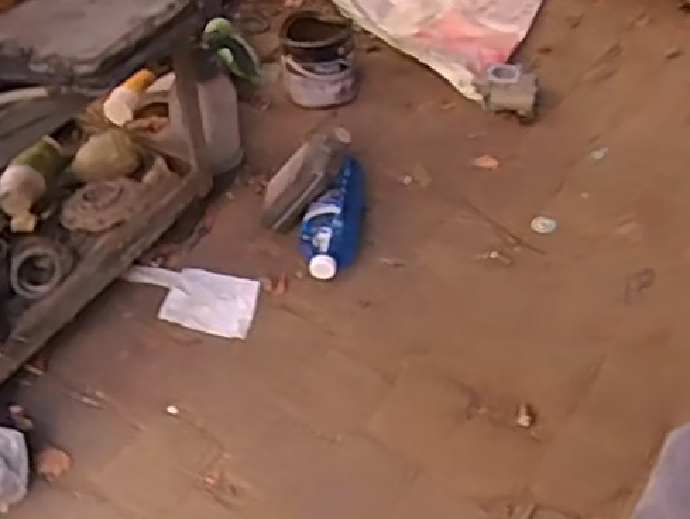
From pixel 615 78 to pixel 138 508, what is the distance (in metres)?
1.29

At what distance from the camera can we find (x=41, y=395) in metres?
1.21

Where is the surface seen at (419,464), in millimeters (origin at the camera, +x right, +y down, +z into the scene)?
(100, 274, 1134)

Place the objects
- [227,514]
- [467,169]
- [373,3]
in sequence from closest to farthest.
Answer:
1. [227,514]
2. [467,169]
3. [373,3]

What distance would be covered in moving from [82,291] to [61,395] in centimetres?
15.5

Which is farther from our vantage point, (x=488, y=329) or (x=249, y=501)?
(x=488, y=329)

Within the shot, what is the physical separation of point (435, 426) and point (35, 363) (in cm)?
58.7

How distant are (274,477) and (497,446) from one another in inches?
12.12

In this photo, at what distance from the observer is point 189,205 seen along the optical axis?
1335 millimetres

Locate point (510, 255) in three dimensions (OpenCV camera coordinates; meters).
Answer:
(0.277, -0.006, 1.419)

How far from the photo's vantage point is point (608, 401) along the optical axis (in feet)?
4.04

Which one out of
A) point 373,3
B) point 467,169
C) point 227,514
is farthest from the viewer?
point 373,3

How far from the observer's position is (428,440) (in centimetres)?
116.3

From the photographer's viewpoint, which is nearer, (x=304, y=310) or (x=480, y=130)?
(x=304, y=310)

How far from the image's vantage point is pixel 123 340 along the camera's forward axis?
1283mm

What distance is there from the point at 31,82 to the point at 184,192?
36.8 cm

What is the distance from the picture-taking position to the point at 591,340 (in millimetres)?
1307

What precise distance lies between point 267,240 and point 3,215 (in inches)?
16.41

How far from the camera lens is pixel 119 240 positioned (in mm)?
1254

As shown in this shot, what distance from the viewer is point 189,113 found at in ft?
4.16

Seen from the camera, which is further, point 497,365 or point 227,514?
point 497,365

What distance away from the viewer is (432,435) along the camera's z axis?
3.845ft

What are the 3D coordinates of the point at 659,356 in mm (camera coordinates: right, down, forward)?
(479, 147, 1296)
